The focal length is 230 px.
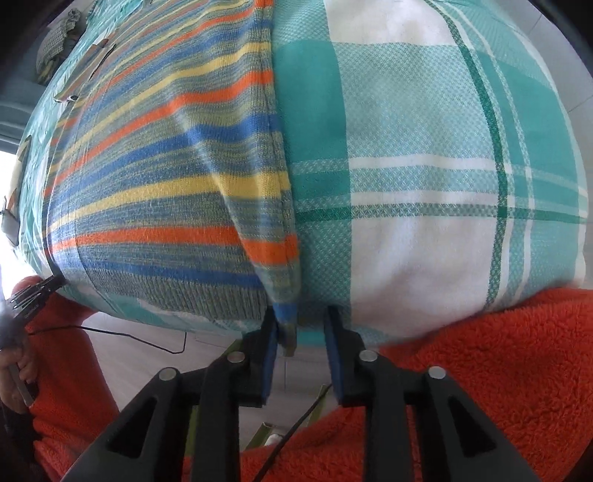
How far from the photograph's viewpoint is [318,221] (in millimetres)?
97

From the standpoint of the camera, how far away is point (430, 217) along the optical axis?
0.087m

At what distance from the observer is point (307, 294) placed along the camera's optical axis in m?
0.110

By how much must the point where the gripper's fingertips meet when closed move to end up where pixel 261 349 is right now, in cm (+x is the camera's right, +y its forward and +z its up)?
(-1.5, -4.8, 0.0)

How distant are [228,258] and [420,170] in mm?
96

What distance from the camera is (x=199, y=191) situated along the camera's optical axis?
9.8 centimetres

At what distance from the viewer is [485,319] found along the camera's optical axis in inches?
3.48

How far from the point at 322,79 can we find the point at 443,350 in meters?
0.154

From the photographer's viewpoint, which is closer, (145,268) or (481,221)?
(481,221)

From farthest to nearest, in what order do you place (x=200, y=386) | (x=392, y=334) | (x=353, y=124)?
(x=392, y=334) → (x=353, y=124) → (x=200, y=386)

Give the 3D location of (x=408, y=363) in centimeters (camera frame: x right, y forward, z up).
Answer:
(6.4, 11.1, -6.4)

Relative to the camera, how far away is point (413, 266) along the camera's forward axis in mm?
93

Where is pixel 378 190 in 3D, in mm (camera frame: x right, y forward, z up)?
(34, 91, 27)

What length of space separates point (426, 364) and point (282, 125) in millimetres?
144

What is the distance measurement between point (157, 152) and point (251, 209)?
0.070 meters

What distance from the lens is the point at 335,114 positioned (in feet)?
0.293

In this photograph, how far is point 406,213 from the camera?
0.090m

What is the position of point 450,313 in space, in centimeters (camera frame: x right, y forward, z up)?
(7.9, 9.7, -3.1)

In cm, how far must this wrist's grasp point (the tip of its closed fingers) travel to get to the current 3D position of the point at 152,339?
85.0

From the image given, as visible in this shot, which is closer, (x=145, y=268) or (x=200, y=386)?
(x=200, y=386)

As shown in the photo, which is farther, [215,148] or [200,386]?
[215,148]

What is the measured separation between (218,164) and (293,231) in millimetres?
46

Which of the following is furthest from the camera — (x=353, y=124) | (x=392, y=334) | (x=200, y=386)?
(x=392, y=334)

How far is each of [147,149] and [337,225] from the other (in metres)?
0.115

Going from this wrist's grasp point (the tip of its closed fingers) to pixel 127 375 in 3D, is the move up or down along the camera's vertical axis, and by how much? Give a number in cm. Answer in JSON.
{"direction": "down", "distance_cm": 52.9}

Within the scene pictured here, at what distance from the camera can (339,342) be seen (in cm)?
8.5

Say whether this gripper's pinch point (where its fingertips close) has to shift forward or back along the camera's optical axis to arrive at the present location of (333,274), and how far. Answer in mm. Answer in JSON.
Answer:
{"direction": "back", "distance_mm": 26}
